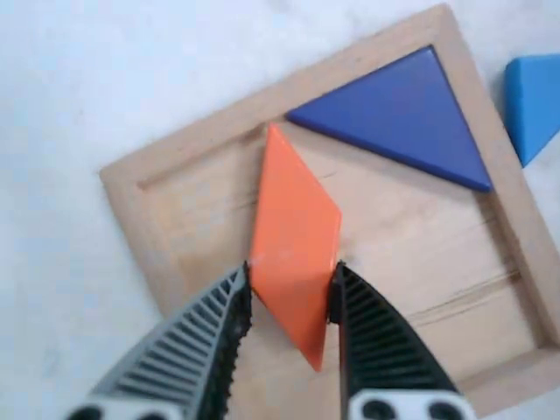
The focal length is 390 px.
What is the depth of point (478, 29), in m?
0.128
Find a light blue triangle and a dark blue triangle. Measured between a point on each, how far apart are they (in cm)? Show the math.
Light blue triangle: at (529, 100), depth ≈ 12.0 cm
Dark blue triangle: at (407, 115), depth ≈ 12.1 cm
Offset in the image plane ≈ 3.7 cm
Depth offset = 12.1 − 12.0 = 0.1 cm
Total distance = √(offset in the image plane² + depth offset²) = √(3.7² + 0.1²) = 3.7 cm
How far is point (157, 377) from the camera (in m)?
0.082
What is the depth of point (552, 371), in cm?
12.2
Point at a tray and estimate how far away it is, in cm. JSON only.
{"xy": [150, 237], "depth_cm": 13.0}
